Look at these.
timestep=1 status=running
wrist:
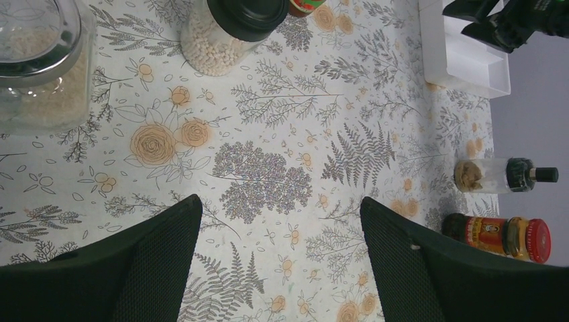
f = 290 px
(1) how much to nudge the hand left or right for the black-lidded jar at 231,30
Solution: left 1.6 inches
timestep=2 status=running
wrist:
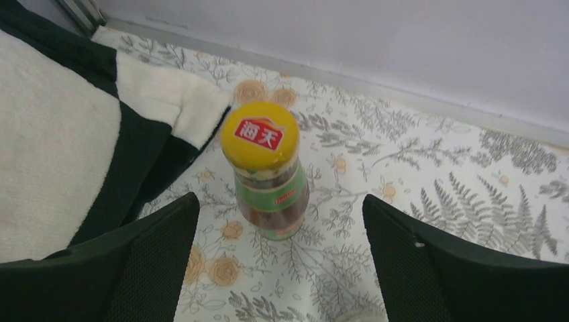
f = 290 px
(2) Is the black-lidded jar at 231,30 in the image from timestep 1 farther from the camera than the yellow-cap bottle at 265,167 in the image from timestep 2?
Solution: yes
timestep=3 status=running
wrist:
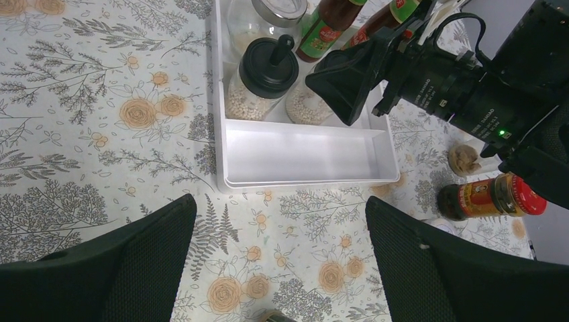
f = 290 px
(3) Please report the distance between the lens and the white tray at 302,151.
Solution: 16.6 inches
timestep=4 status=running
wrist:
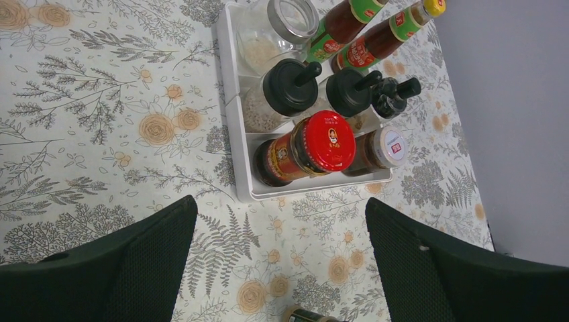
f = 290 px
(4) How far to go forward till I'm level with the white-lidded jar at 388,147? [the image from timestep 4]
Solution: 7.8 inches
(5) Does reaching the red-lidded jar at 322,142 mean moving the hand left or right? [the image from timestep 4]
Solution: right
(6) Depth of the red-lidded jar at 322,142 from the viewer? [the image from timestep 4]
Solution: 11.5 inches
